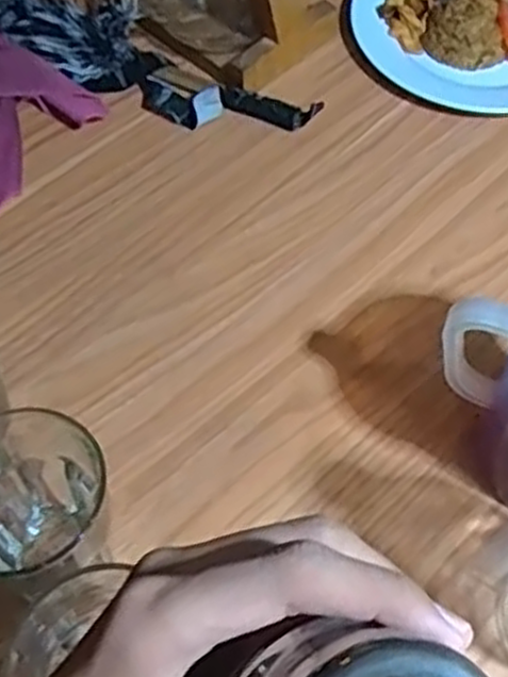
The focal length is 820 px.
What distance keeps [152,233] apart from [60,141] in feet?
0.449

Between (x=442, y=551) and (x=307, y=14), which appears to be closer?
(x=442, y=551)

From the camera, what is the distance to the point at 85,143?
2.430ft

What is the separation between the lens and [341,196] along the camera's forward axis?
710 mm

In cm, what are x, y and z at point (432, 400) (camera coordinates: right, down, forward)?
(13.3, 4.5, 60.6)

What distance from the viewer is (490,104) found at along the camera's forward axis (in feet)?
2.501

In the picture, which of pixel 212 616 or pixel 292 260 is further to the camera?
pixel 292 260

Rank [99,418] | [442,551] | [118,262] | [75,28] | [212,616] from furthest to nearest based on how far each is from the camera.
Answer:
[75,28], [118,262], [99,418], [442,551], [212,616]

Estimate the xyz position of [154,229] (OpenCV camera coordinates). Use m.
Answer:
(-0.082, -0.093, 0.693)

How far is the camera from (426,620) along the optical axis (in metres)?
0.218

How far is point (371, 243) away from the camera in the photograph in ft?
2.239

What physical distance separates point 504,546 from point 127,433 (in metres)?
0.272

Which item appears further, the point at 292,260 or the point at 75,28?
the point at 75,28

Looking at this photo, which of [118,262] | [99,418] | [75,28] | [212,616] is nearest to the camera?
[212,616]

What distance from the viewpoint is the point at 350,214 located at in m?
0.700

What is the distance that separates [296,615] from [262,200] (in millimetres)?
522

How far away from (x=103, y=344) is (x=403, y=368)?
22.9 centimetres

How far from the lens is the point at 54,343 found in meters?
0.642

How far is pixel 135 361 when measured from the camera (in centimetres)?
63.2

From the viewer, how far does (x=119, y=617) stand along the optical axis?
22.6 centimetres

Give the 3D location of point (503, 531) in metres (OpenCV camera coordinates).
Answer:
(0.171, 0.131, 0.558)

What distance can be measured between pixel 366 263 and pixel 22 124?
330 mm

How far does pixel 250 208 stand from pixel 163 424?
0.689ft
